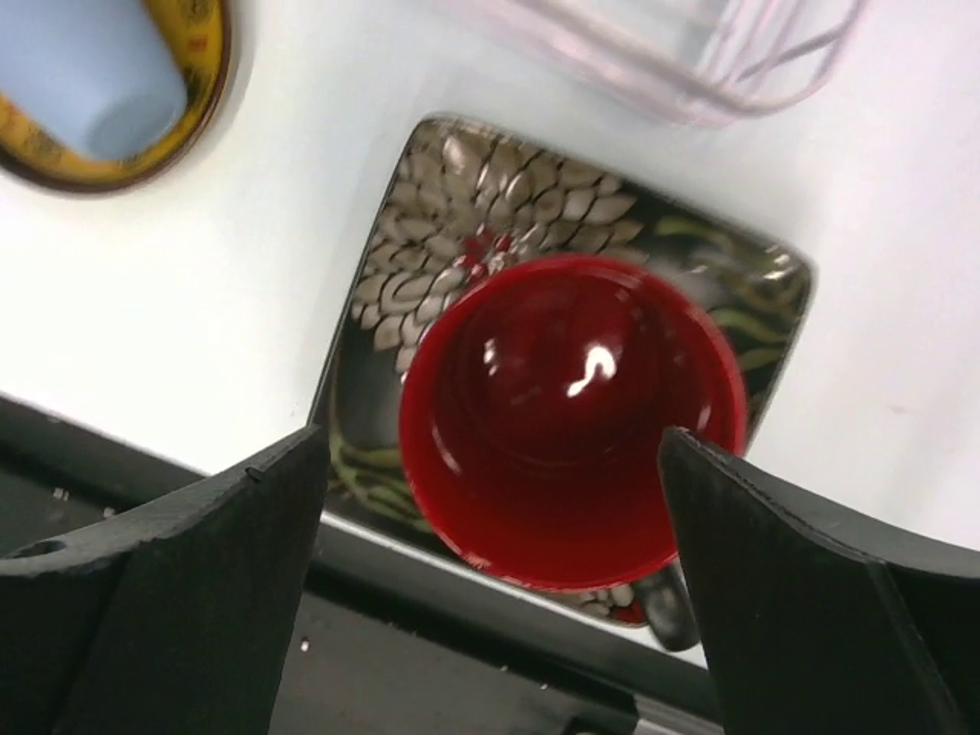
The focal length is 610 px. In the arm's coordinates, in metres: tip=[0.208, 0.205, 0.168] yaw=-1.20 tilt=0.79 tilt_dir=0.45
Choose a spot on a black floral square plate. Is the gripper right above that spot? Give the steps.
Black floral square plate: at (460, 230)
Where the gripper would land: (516, 373)
Error right in the picture ≈ -0.026 m
Error up in the picture ≈ 0.065 m
Picture right, in the arm's axes = (cos(yaw), sin(yaw)) = (cos(-1.20), sin(-1.20)) = (0.362, -0.932)
Picture up, in the arm's axes = (-sin(yaw), cos(yaw)) = (0.932, 0.362)
Move = error right × picture right + error up × picture up = -0.026 × (0.362, -0.932) + 0.065 × (0.932, 0.362) = (0.051, 0.048) m
Target = tip + move = (0.208, 0.205) + (0.051, 0.048) = (0.259, 0.253) m
Distance to move = √(0.051² + 0.048²) = 0.070 m
Lined up (within 0.02 m)? 0.070 ≥ 0.02, so no
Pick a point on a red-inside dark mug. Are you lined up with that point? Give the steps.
Red-inside dark mug: at (567, 414)
Where the gripper would land: (516, 373)
Error right in the picture ≈ 0.023 m
Error up in the picture ≈ -0.019 m
Picture right, in the arm's axes = (cos(yaw), sin(yaw)) = (cos(-1.20), sin(-1.20)) = (0.362, -0.932)
Picture up, in the arm's axes = (-sin(yaw), cos(yaw)) = (0.932, 0.362)
Move = error right × picture right + error up × picture up = 0.023 × (0.362, -0.932) + (-0.019) × (0.932, 0.362) = (-0.009, -0.028) m
Target = tip + move = (0.208, 0.205) + (-0.009, -0.028) = (0.199, 0.177) m
Distance to move = √((-0.009)² + (-0.028)²) = 0.029 m
Lined up (within 0.02 m)? 0.029 ≥ 0.02, so no
